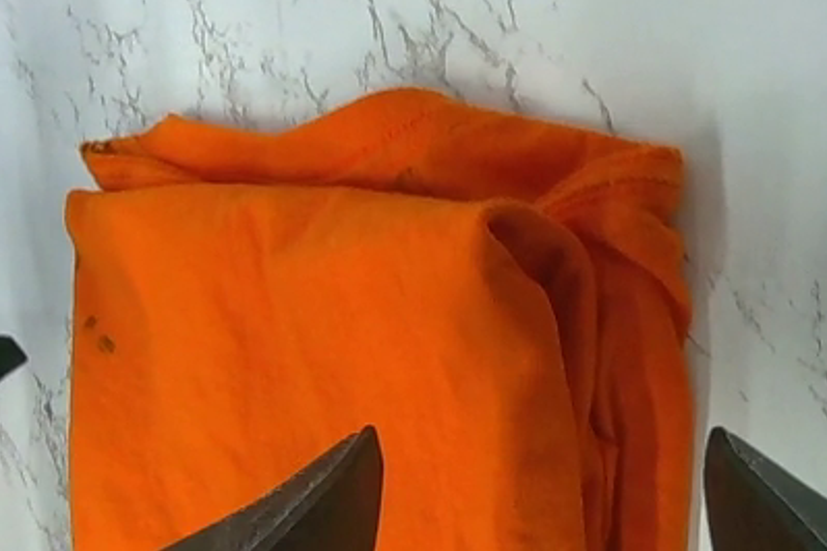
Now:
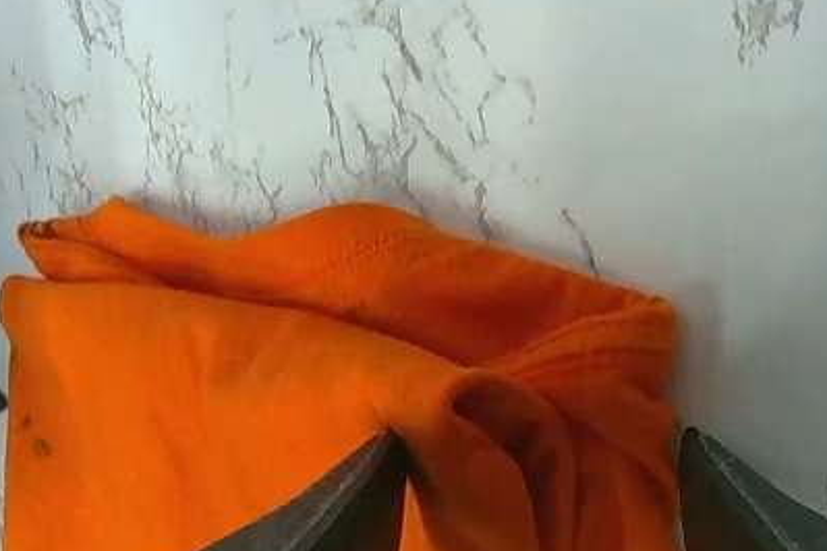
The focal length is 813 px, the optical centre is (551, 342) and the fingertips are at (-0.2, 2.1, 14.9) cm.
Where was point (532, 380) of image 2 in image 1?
[560, 213]
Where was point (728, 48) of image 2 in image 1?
out of view
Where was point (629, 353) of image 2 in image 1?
[645, 182]
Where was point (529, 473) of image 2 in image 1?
[555, 298]
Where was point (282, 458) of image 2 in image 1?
[337, 313]
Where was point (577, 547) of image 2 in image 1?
[600, 362]
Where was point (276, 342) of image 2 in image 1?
[327, 209]
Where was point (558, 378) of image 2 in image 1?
[583, 207]
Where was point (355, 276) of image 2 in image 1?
[403, 146]
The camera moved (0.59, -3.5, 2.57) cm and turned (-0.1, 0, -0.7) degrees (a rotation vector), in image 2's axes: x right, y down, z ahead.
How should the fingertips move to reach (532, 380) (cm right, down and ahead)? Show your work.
Same point in image 1: (560, 213)
Lens distortion: small
Without the rotation = (560, 213) rotated by (0.1, 0, 0.7) degrees = (562, 212)
Parallax in y = 212 - 380 = -168 px
Pixels from centre = 212 - 342 = -130 px
Depth = (focal length * move down - pixels from centre * move ahead) / parallax = (813 * (-3.5) - (-130) * 2.57) / (-168) = (-2845.5 - (-334.1)) / (-168) = -2511.4 / (-168) = 14.9 cm
Right of the camera = (x - centre x) * depth / focal length = (532 - 551) * 14.9 / 813 = -0.3 cm
Down from the camera = (y - centre y) * depth / focal length = (380 - 342) * 14.9 / 813 = 0.7 cm
Offset = (right, down, depth) - fingertips = (-0.3, 0.7, 14.9) - (-0.2, 2.1, 14.9) = (-0.1, -1.4, 0.0) cm
Is that point where the fingertips would close? maybe
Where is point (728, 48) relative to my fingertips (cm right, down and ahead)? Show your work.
Same point in image 1: out of view, so can't triangulate
Depth by eye: about 14.2 cm
Right of the camera = (x - centre x) * depth / focal length = (728 - 551) * 14.2 / 813 = 3.1 cm
Down from the camera = (y - centre y) * depth / focal length = (48 - 342) * 14.2 / 813 = -5.1 cm
Offset = (right, down, depth) - fingertips = (3.1, -5.1, 14.2) - (-0.2, 2.1, 14.9) = (3.3, -7.2, -0.7) cm
Is that point where the fingertips would close? no
